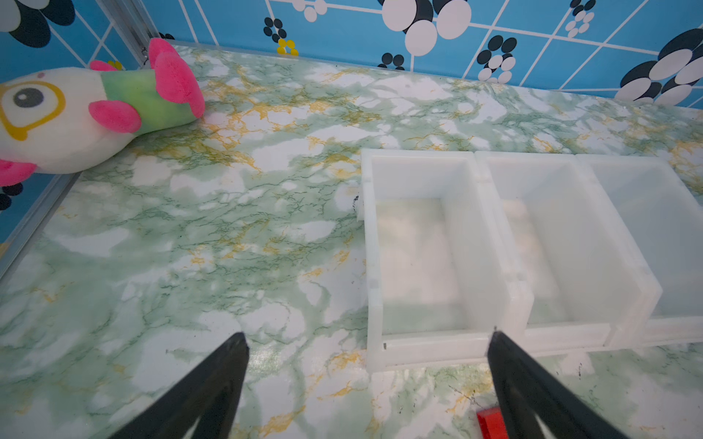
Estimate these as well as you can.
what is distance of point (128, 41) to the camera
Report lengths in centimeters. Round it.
about 40 centimeters
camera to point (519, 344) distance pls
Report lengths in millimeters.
about 212 millimeters
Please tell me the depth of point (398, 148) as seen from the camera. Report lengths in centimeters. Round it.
about 36 centimeters
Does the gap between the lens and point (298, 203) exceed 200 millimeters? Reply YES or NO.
YES
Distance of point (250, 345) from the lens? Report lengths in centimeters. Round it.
about 23 centimeters
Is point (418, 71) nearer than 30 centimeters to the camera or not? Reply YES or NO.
NO
